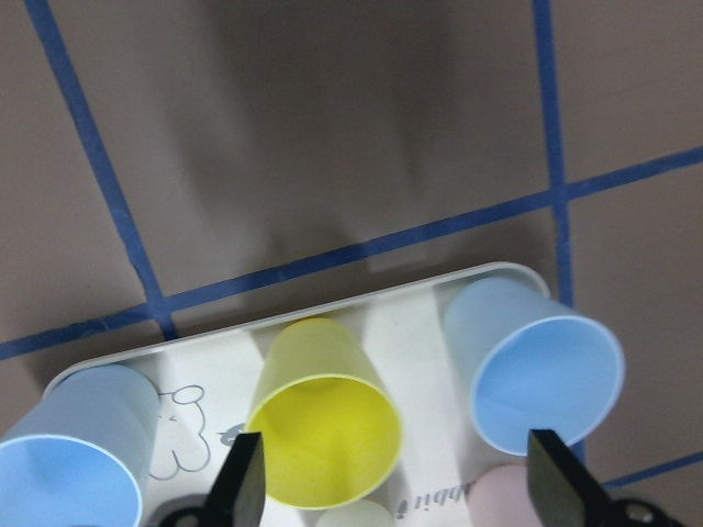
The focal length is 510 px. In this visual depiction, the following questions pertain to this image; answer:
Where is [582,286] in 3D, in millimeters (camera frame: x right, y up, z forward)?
(146, -13, 326)

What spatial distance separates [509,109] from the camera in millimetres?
281

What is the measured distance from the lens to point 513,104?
0.920 feet

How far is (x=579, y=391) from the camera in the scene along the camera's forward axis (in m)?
0.26

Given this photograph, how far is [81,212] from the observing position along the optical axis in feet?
0.88

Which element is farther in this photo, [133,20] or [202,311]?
[202,311]

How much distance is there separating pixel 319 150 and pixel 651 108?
7.62 inches

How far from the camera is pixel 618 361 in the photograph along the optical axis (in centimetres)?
24.2

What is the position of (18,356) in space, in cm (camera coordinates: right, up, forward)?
(-19.1, -5.1, 28.8)

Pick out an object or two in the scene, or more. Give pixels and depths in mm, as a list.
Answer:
- IKEA cup (325, 439): 276 mm

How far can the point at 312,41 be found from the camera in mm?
255

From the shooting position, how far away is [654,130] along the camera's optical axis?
0.30 metres

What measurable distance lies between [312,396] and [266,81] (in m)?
0.18

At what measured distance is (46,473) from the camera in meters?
0.26

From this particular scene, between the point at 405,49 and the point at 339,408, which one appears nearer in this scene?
the point at 405,49

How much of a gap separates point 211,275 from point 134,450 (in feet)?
0.32

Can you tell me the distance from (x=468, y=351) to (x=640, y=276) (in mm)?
153

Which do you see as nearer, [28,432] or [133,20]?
[28,432]
